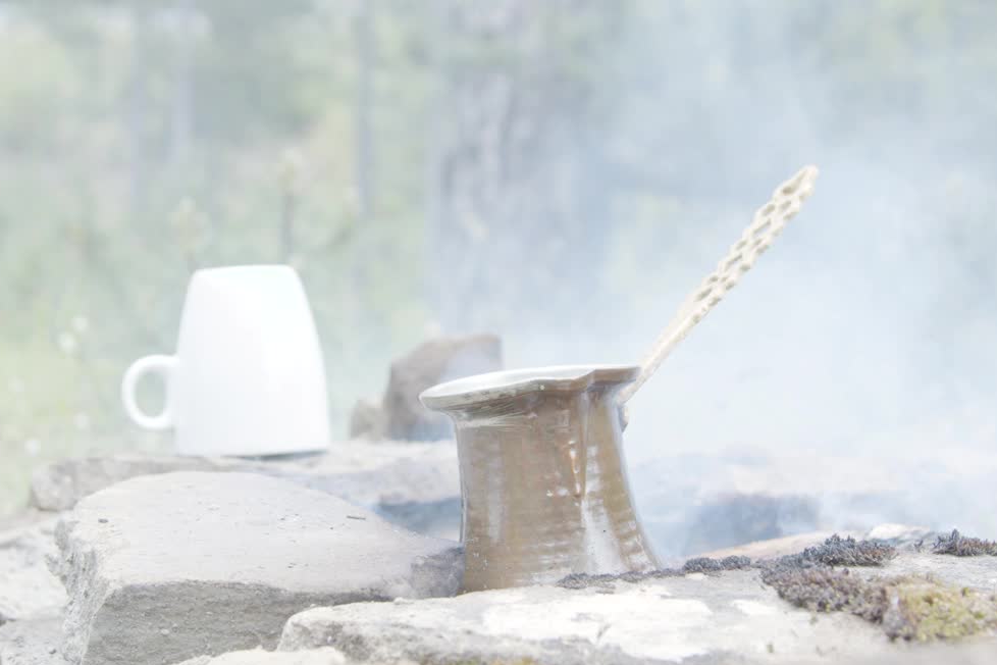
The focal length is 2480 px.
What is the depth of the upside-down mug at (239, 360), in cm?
110.1
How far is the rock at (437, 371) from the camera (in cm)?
119.6
